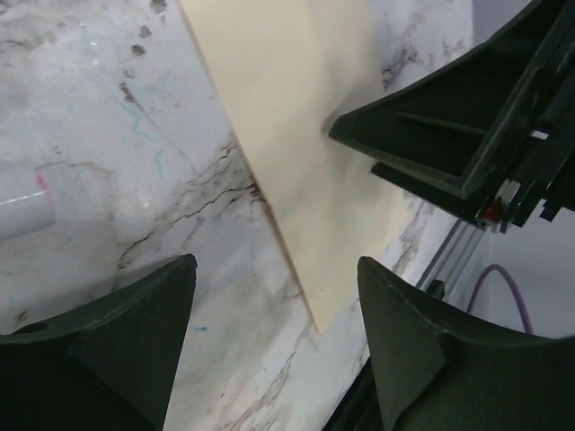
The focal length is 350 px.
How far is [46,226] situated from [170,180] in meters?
0.050

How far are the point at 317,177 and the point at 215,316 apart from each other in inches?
3.92

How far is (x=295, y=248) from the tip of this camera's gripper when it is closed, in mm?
58

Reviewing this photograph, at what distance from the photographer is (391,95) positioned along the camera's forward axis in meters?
0.173

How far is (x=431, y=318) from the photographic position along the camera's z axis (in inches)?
3.21

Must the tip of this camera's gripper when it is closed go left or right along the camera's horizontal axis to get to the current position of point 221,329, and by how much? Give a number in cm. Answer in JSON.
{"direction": "left", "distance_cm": 2.7}

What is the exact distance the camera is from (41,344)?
0.058 meters

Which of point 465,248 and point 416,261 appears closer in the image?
point 416,261

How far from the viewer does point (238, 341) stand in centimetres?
18.2

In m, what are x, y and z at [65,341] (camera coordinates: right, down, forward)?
(-0.041, 0.022, 0.064)

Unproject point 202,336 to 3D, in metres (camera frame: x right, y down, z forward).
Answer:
(-0.041, 0.055, 0.164)

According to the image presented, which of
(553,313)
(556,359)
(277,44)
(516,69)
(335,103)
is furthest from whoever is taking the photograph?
(553,313)

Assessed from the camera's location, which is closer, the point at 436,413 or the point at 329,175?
the point at 436,413

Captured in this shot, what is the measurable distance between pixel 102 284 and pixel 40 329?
0.186 ft

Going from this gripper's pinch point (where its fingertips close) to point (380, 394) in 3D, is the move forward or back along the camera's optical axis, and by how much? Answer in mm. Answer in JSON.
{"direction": "back", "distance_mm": 39}

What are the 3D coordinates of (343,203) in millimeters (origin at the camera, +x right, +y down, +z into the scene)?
(36, -11, 238)

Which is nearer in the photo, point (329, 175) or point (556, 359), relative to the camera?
point (556, 359)

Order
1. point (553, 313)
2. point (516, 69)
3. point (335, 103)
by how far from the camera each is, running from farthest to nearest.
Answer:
point (553, 313) > point (335, 103) > point (516, 69)

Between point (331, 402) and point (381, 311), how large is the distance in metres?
0.187

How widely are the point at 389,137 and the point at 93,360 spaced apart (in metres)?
0.152

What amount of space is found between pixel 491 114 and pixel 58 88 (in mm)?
164

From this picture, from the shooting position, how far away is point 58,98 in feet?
0.362

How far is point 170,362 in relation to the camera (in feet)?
0.388

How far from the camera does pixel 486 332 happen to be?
0.070 m

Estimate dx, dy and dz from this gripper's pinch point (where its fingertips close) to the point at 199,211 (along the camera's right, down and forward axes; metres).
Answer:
(-0.033, -0.022, 0.005)

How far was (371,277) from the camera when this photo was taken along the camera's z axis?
0.394 ft

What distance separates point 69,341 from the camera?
0.065 meters
